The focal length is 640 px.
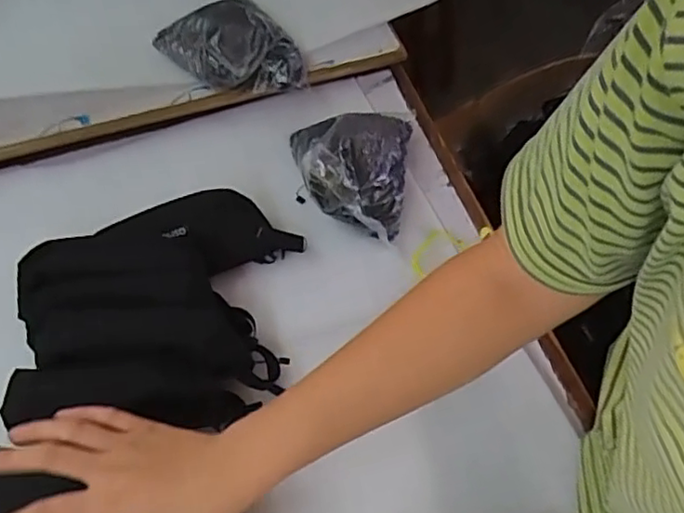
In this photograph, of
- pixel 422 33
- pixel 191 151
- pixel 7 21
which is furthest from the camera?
pixel 422 33

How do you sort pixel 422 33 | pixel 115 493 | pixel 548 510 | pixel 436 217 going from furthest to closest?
pixel 422 33 → pixel 436 217 → pixel 548 510 → pixel 115 493

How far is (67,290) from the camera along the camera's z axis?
21.84 inches

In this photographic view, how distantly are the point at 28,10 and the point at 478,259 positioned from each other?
91.1cm

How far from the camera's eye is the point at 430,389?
1.384 ft

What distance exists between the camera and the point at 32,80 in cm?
107.0

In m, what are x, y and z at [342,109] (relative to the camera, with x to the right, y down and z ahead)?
(0.000, -0.191, 0.824)

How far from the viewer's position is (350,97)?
0.821 metres

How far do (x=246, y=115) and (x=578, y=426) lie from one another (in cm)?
50.4

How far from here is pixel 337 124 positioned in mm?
674

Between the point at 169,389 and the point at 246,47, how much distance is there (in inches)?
15.30

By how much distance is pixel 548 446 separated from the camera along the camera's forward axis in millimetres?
569

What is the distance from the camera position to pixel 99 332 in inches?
20.45

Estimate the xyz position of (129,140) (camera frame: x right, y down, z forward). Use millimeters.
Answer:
(-258, -141, 755)

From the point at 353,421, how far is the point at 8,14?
917mm

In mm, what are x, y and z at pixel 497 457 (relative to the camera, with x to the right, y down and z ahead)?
(133, 173, 565)

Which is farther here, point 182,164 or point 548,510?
point 182,164

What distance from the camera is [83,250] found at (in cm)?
60.1

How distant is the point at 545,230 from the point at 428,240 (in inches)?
13.43

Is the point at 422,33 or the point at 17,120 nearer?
the point at 17,120

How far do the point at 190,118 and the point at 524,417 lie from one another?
0.501m

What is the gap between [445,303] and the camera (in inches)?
16.42

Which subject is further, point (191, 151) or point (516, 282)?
point (191, 151)
